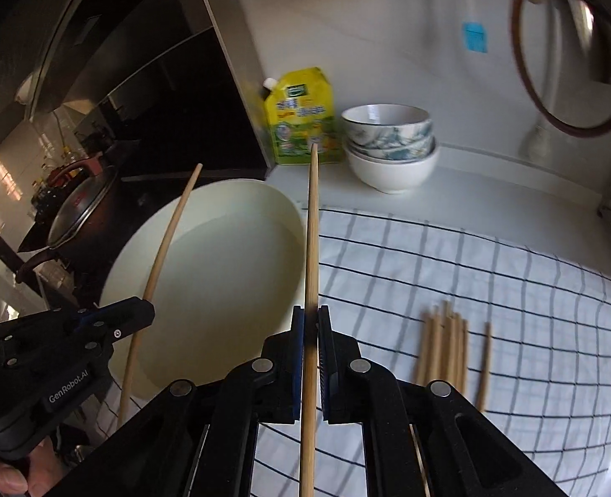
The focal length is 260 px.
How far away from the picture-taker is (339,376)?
0.072 metres

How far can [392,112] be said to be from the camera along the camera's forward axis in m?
0.321

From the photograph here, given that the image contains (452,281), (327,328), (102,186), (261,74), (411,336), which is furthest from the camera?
(261,74)

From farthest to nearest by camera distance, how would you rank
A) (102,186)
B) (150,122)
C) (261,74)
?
1. (150,122)
2. (261,74)
3. (102,186)

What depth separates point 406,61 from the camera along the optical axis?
27.9 centimetres

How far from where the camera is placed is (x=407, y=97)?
1.061ft

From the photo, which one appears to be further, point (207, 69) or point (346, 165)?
point (346, 165)

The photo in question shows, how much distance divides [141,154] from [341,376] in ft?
2.454

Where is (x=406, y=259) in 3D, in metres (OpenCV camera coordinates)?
(0.116, 0.012, 0.282)

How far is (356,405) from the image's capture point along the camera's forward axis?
62 mm

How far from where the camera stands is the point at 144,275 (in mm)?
335

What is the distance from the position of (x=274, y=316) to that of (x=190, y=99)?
1.323 ft

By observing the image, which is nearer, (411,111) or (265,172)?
(411,111)

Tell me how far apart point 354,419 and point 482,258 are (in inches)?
10.61

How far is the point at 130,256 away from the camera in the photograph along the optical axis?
0.312 metres

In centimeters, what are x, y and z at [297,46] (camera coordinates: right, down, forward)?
(-1.4, -32.6, 32.2)

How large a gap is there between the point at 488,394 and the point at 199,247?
15.51 inches

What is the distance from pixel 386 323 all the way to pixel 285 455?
6.55 inches

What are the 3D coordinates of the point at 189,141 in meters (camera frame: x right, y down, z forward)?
(-0.243, -0.226, 0.468)

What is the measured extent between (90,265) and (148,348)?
20.4 cm

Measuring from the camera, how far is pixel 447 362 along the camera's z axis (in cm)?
19.8

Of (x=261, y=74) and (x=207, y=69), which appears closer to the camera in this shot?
(x=207, y=69)

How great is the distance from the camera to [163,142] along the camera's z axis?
49.9cm
